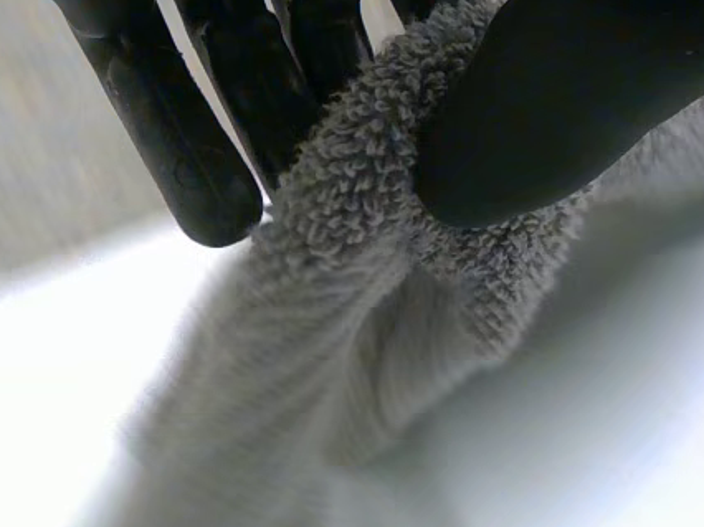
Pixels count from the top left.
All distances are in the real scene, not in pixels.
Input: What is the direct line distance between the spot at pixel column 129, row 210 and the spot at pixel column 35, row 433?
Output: about 27.5 centimeters
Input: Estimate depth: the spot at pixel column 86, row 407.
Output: about 36.9 centimeters
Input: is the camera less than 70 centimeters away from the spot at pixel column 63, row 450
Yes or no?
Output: yes
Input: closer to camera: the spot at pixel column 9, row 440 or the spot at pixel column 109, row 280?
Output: the spot at pixel column 9, row 440
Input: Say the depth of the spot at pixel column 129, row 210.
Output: about 59.7 centimeters
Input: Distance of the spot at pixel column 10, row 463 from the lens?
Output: about 34.4 centimeters
